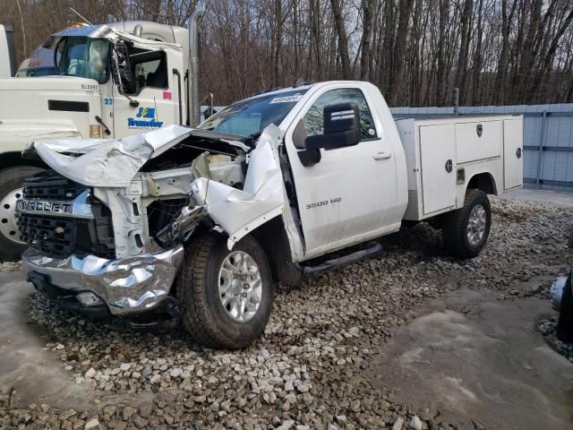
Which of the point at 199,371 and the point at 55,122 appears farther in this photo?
the point at 55,122

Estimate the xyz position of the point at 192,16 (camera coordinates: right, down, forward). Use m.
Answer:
(-1.52, -3.21, 7.85)

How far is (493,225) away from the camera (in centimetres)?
792

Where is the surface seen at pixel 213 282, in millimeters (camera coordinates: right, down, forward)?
(-512, 474, 3400)

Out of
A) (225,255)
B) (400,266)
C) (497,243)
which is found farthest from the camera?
(497,243)

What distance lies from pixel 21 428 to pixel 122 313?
82cm

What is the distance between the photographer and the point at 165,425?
2781mm

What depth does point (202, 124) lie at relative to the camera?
539cm

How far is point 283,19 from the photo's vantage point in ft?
71.6

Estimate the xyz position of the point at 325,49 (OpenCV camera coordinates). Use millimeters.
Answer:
(1899, -8054, 23641)

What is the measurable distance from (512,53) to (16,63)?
1943cm

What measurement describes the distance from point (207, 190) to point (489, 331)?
2640 millimetres

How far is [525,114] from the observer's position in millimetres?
11859

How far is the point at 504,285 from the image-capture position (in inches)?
206

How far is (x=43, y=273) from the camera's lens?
342 cm

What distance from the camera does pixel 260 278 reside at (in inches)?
149

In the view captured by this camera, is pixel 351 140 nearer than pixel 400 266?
Yes

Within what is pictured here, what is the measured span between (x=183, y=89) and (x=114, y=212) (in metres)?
4.86

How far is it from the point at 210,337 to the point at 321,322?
3.84ft

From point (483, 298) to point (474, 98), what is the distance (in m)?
19.8

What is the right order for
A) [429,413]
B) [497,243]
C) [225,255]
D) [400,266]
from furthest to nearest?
[497,243] > [400,266] > [225,255] > [429,413]

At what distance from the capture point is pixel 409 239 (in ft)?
22.3
